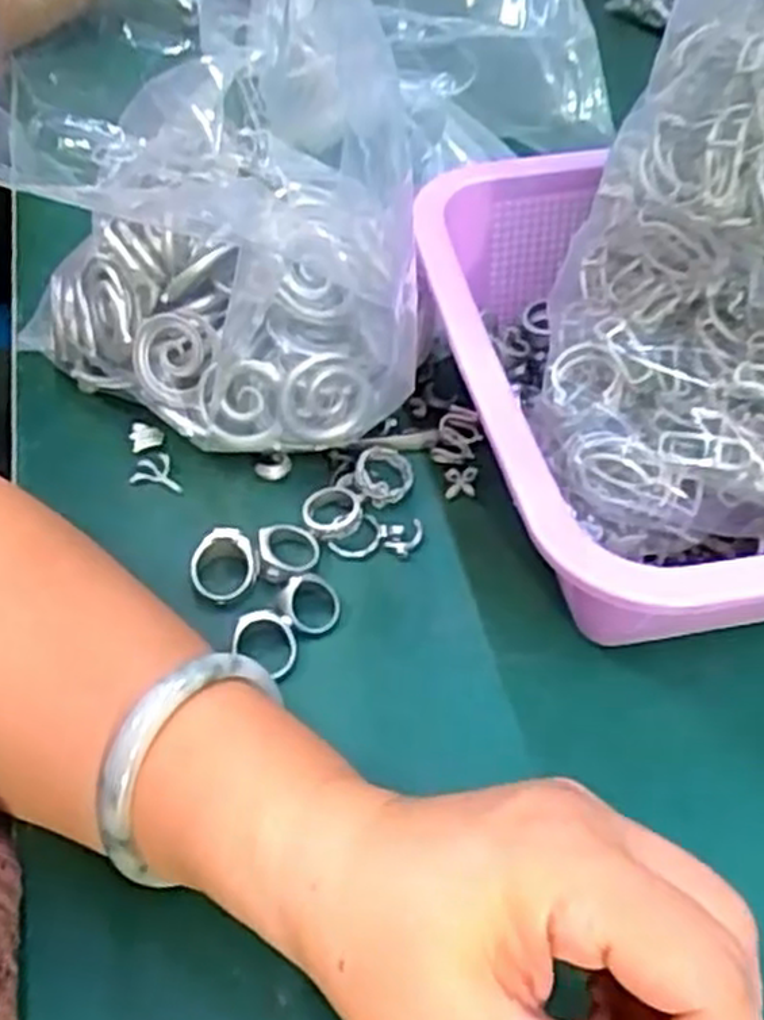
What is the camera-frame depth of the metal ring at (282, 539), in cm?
35.8
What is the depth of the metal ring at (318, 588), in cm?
34.5
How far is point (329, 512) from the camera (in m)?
0.369
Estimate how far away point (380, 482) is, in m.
0.379
